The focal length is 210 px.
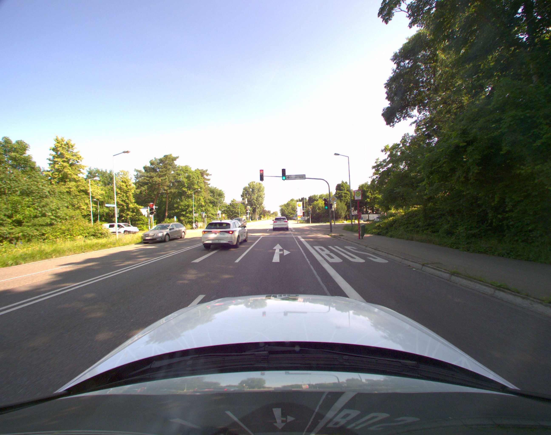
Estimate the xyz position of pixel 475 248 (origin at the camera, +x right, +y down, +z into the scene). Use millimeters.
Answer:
(7432, 1222, 7834)

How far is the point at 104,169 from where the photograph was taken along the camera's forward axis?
53512 millimetres

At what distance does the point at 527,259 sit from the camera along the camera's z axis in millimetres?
6301

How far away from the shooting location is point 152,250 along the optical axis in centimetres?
1097

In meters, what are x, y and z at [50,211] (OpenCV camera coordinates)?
(-16.95, -0.35, 15.24)

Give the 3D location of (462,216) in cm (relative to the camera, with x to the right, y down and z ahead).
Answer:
(970, -1, 1094)

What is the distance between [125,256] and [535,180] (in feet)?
48.3

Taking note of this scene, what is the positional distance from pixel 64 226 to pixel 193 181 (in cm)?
3295

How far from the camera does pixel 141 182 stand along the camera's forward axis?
151ft

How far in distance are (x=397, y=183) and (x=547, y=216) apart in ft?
59.9

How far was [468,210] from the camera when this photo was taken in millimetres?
9973

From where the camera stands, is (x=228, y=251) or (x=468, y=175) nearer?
(x=468, y=175)

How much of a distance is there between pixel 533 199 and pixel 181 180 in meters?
50.0

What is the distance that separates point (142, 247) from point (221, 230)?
627cm

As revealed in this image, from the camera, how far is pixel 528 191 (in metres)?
6.69

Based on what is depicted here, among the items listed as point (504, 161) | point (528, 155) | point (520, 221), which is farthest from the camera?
point (504, 161)

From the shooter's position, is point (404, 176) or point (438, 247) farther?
point (404, 176)

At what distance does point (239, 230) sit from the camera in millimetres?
10904

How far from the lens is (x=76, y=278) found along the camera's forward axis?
557 centimetres

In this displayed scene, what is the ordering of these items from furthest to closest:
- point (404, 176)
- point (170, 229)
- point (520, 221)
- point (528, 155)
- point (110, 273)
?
point (404, 176) > point (170, 229) > point (520, 221) > point (528, 155) > point (110, 273)

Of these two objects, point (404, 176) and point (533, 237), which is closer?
point (533, 237)

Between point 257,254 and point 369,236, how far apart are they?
900 cm

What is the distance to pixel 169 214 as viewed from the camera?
175ft
